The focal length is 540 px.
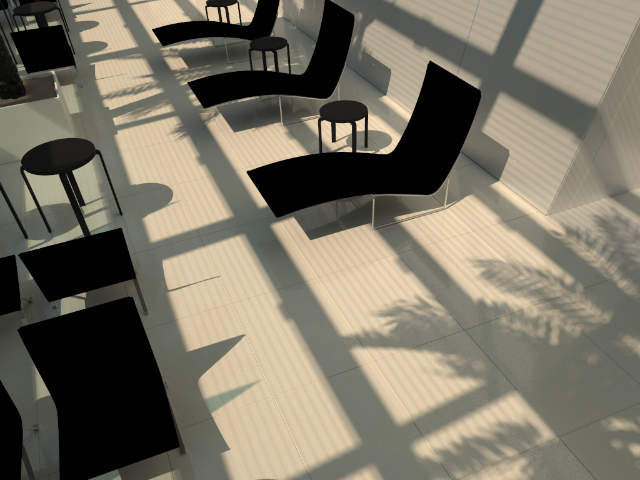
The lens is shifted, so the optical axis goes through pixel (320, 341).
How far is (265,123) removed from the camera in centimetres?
728

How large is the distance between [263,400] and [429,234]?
8.16 feet

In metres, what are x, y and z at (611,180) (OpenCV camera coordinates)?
(2.95, -1.62, 5.51)

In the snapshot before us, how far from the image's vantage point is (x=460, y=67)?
6.28 metres

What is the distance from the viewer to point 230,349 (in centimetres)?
438

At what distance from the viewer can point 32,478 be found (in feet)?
11.4

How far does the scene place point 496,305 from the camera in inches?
181

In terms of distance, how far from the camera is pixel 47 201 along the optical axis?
20.1 feet

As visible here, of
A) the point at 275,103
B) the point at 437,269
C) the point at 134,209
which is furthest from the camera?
the point at 275,103

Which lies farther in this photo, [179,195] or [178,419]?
[179,195]

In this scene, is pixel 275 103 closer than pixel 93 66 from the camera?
Yes

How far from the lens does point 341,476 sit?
11.6 feet

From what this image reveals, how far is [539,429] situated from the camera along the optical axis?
3.71m

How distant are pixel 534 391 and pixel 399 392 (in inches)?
38.4

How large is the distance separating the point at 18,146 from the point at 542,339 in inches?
254

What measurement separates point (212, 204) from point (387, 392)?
124 inches

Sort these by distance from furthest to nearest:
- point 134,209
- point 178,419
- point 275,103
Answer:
point 275,103
point 134,209
point 178,419

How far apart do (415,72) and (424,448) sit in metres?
5.43

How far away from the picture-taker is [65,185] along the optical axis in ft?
16.6

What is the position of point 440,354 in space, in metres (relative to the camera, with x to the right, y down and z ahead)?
(0.93, 0.10, 4.23)

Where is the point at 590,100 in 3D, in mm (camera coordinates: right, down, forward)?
(2401, -2137, 4829)

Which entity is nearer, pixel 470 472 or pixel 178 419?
pixel 470 472

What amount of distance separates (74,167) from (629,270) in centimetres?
513
